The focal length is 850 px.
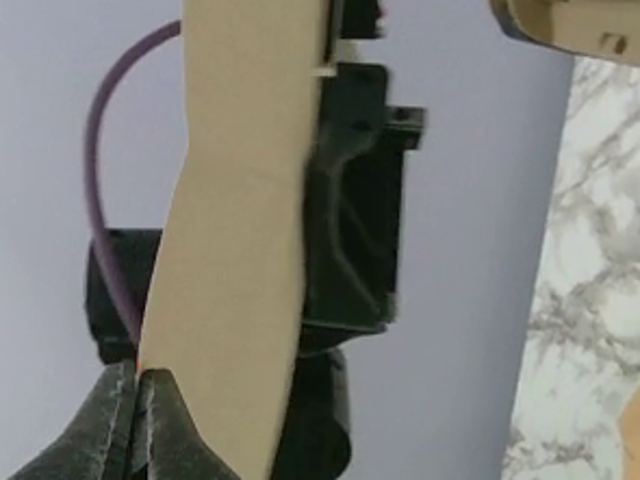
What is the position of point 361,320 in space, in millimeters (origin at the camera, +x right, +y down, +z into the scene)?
(13, 28, 298)

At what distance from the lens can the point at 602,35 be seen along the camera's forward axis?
47.9cm

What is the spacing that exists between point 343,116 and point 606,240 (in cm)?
59.0

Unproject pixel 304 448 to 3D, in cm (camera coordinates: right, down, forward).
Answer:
(-0.8, 10.0, 41.0)

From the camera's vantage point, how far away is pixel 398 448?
971 millimetres

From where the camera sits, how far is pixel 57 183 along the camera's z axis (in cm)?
94.4

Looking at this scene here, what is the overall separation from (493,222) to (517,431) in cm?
24.2

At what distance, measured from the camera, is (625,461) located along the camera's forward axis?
708mm

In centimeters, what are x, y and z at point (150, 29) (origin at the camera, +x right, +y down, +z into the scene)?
(-19.9, -24.8, 99.0)

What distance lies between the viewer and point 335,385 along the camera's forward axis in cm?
41.3

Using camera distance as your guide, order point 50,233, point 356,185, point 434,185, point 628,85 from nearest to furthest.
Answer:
point 356,185 → point 628,85 → point 50,233 → point 434,185

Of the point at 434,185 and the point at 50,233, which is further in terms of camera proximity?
the point at 434,185

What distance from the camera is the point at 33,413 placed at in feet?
2.959

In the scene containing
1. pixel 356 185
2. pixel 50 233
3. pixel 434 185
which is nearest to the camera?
pixel 356 185

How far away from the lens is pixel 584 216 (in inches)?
35.09

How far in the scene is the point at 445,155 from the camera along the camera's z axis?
40.53 inches

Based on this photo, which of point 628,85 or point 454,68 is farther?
point 454,68

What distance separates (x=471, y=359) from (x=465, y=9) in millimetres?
413

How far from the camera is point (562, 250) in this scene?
92.3cm

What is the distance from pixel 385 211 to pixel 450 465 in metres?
0.722

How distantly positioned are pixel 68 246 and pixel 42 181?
0.082m

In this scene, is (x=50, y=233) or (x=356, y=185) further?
(x=50, y=233)

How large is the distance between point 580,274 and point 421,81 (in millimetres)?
307
